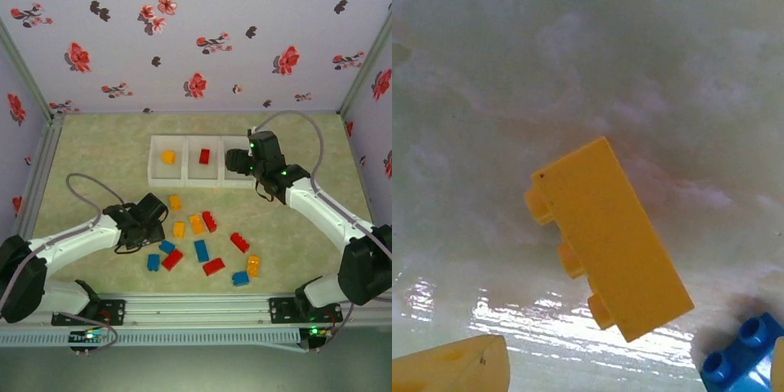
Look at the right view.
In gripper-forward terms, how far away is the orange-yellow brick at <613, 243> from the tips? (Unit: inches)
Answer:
0.6 in
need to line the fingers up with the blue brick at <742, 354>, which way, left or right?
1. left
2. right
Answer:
2. right
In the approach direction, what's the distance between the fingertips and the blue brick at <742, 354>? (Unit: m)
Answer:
0.024 m
